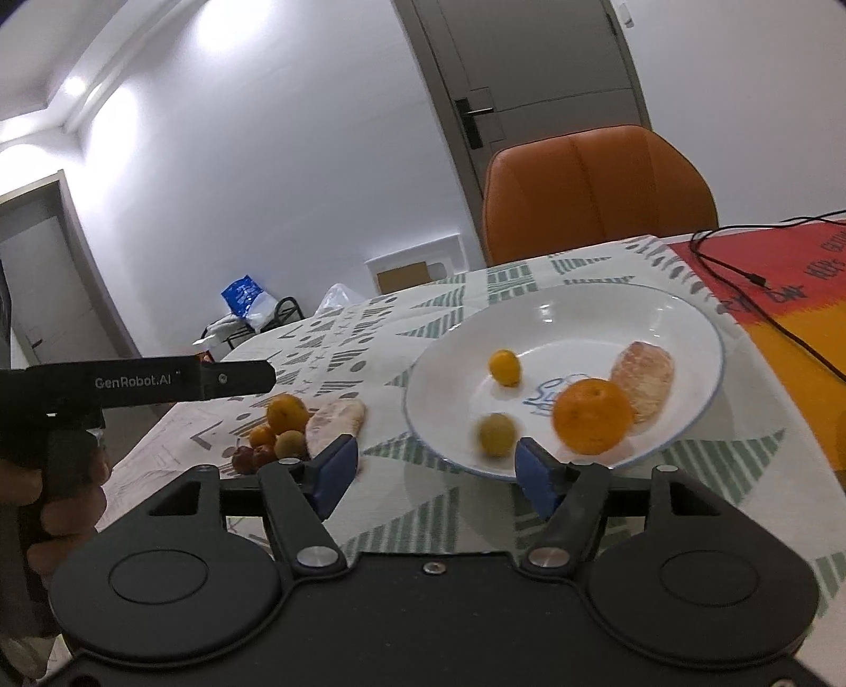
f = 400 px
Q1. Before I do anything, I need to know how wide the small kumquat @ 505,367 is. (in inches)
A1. Maybe 1.0 inches.

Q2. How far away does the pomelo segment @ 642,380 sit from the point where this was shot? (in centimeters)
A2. Close to 21.4 centimeters.

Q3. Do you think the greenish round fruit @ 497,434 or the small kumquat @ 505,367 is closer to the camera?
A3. Closer: the greenish round fruit

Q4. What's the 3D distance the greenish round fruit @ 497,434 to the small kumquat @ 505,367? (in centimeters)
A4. roughly 6.7 centimeters

